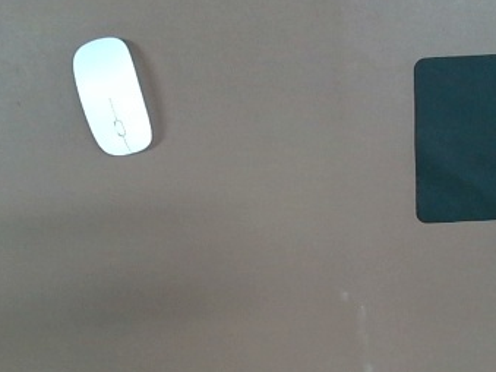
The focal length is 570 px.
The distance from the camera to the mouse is 0.544 m.
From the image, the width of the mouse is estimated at 0.061 m.
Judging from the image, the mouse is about 0.112 m long.
